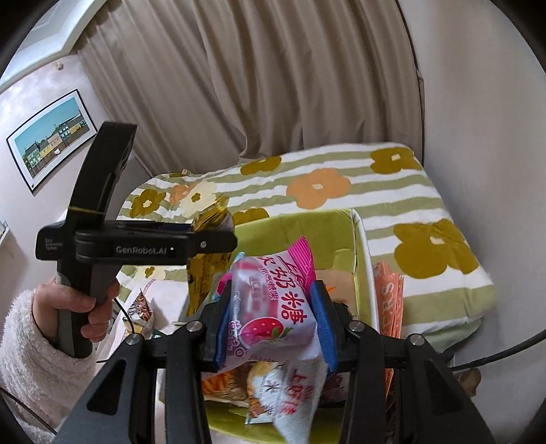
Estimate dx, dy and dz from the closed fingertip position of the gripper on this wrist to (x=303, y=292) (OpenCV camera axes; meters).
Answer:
(0.016, -0.003, -0.018)

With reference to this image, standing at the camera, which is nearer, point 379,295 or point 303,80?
point 379,295

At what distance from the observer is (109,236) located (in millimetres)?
95

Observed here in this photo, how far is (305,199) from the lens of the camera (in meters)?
0.850

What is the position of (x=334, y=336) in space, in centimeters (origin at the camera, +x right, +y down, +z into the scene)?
(2.4, 4.0, 7.1)

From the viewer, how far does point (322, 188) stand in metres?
0.858

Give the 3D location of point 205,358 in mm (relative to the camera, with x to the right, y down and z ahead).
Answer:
(-24, 45, 63)

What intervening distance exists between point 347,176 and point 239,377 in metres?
0.857

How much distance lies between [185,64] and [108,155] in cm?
138.9

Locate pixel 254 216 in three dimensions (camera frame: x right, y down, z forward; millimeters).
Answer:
(-77, -66, 875)

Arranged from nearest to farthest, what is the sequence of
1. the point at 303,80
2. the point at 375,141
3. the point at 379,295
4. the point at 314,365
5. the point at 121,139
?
the point at 121,139 < the point at 314,365 < the point at 379,295 < the point at 303,80 < the point at 375,141

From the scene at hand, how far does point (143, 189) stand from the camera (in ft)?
4.422

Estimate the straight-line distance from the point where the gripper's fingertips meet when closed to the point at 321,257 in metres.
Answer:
0.247

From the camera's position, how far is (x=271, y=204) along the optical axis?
905 mm

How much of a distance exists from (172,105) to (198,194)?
29.56 inches

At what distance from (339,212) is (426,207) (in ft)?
1.644

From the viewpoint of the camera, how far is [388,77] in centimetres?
76.9

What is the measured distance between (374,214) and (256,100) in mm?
958

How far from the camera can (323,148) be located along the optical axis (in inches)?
41.76

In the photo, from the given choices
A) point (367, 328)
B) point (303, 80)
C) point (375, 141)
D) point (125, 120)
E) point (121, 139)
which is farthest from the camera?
point (125, 120)

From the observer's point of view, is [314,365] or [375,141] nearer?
[314,365]

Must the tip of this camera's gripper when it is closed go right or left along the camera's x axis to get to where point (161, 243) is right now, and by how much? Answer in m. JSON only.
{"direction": "left", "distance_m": 0.068}

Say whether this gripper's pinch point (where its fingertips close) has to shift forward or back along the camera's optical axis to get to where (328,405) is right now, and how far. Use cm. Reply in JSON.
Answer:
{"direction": "forward", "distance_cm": 3.4}

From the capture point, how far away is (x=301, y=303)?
4.04 inches

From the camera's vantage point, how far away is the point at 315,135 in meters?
1.186

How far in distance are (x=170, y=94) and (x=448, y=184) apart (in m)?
1.771

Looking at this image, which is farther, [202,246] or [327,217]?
[327,217]
